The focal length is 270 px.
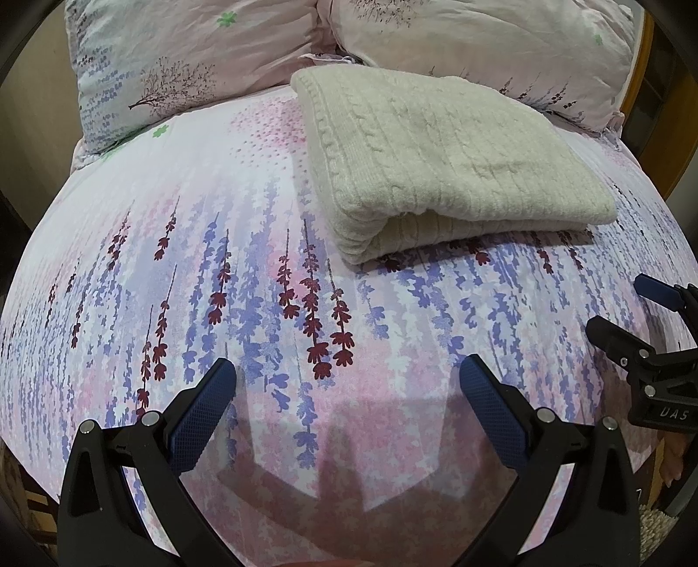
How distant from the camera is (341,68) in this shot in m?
0.157

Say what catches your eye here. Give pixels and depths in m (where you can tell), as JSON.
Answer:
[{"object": "cream cable-knit sweater", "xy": [441, 161]}, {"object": "floral bed sheet", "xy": [183, 262], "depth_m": 0.143}]

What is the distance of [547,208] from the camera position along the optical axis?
12.3 cm

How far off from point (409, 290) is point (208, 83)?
1.117ft

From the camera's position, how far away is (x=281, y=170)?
18.3cm

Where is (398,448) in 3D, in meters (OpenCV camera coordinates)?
(0.021, 0.069, 0.096)

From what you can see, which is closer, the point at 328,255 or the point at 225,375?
the point at 225,375

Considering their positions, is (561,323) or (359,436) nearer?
(359,436)

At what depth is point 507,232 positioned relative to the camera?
0.490ft

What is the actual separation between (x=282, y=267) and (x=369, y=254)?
47 millimetres

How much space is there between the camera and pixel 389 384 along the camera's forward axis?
110 millimetres

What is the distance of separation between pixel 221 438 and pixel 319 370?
57mm

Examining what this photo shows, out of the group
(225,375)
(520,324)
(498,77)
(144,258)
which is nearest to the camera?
(225,375)

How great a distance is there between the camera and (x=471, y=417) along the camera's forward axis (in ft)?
0.331

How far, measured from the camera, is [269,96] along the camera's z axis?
0.265 meters

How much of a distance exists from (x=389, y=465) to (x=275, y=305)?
9.1 cm

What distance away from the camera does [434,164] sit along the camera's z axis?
0.112 m

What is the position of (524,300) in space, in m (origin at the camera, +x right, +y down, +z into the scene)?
(0.098, 0.009, 0.127)
